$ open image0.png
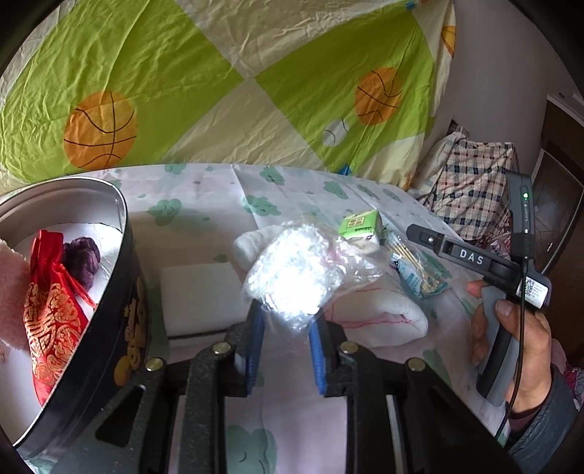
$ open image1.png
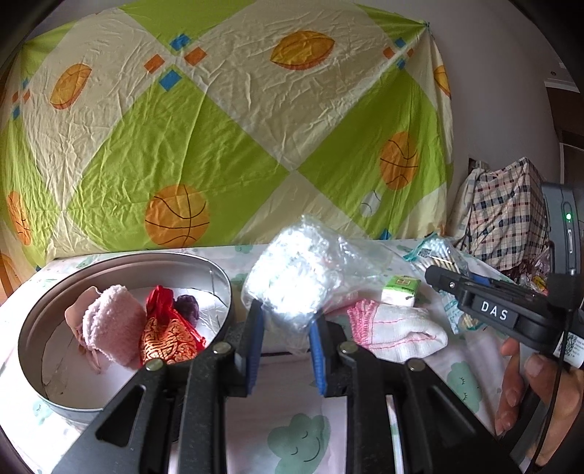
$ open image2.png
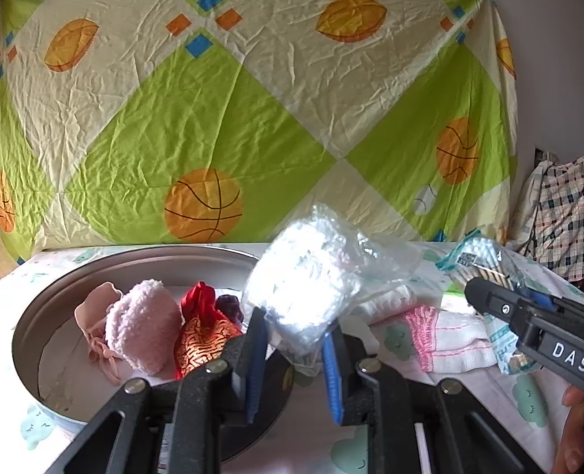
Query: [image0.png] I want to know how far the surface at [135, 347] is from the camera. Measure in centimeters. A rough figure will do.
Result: 10
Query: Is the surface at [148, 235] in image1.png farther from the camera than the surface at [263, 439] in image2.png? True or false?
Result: true
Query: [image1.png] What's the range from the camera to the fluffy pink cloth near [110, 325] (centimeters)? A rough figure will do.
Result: 15
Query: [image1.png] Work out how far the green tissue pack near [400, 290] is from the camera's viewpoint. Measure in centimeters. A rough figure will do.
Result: 28
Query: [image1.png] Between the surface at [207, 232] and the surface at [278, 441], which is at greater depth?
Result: surface at [207, 232]
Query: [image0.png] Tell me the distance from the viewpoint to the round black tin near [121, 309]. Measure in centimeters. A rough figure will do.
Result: 9
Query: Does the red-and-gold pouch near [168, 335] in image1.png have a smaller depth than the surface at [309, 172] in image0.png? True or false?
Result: true
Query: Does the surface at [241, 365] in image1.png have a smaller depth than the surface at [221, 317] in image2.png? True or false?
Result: true
